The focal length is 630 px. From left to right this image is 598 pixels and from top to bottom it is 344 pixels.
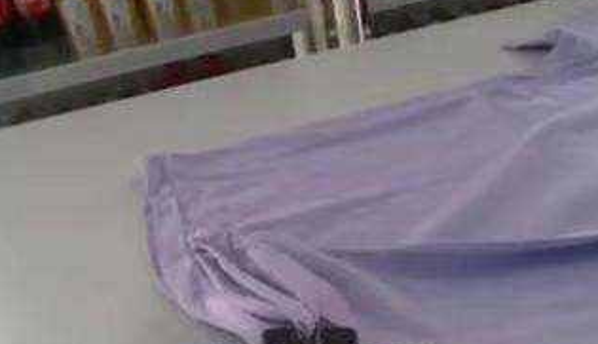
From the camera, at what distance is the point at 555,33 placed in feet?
1.900

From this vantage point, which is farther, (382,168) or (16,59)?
(16,59)

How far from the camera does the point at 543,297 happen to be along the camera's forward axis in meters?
0.291

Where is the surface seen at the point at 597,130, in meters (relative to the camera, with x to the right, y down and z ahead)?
(0.195, -0.027, 0.415)

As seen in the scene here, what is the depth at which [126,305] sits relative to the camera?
33.4 centimetres

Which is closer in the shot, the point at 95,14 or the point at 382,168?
the point at 382,168

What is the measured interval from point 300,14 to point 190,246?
0.858 meters

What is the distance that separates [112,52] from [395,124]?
2.652 feet

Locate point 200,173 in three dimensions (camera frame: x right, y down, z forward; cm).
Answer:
(-7.2, 0.1, 44.9)

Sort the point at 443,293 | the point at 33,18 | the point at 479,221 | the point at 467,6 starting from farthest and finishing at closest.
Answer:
the point at 467,6, the point at 33,18, the point at 479,221, the point at 443,293

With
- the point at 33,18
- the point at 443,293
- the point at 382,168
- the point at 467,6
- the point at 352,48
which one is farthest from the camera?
the point at 467,6

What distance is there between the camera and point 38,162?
532 millimetres

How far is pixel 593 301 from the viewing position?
11.21 inches

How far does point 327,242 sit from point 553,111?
0.679 feet

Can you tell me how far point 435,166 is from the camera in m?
0.413

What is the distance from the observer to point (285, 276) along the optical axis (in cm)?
31.1

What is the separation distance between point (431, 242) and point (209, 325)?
12.3 centimetres

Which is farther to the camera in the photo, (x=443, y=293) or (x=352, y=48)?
(x=352, y=48)

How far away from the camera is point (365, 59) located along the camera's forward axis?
62.4 cm

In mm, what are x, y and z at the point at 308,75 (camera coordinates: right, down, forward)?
(8, -94, 610)

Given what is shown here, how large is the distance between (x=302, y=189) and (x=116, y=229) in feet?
0.415

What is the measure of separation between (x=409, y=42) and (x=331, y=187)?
0.974 feet

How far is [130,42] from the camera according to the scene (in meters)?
1.126
